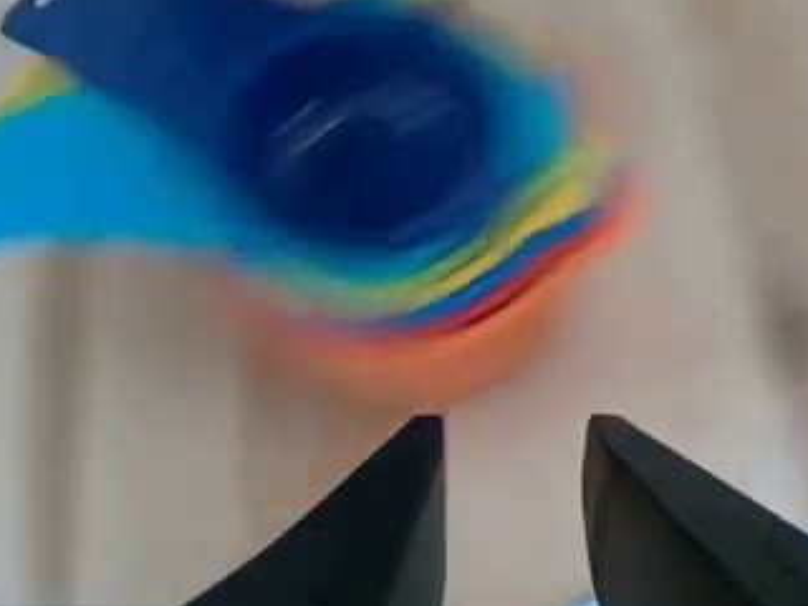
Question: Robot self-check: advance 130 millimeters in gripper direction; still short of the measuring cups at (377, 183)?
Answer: no

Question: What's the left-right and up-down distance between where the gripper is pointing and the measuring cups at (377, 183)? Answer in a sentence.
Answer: I'd say 23 millimeters left and 25 millimeters up.

